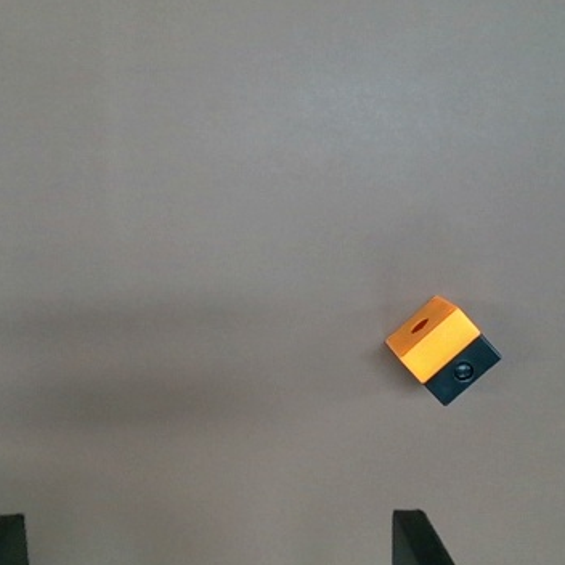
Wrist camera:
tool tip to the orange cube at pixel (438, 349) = 0.447 m
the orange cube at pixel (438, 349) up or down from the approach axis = down
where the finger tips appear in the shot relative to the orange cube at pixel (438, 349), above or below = below
